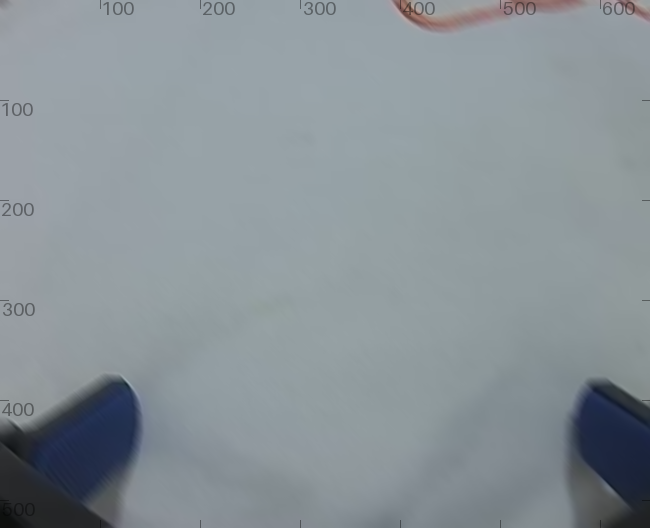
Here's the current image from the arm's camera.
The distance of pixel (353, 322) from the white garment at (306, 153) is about 6 cm.
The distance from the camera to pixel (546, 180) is 18 cm.
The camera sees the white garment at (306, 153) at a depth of 19 cm.
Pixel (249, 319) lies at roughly 16 cm from the camera.
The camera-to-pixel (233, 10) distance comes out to 24 cm.
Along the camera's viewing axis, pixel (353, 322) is 16 cm out.
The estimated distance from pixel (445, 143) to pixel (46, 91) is 14 cm.
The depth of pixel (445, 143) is 20 cm.
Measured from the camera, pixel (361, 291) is 17 cm away.
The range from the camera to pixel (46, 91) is 22 cm.
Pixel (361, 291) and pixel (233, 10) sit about 13 cm from each other.
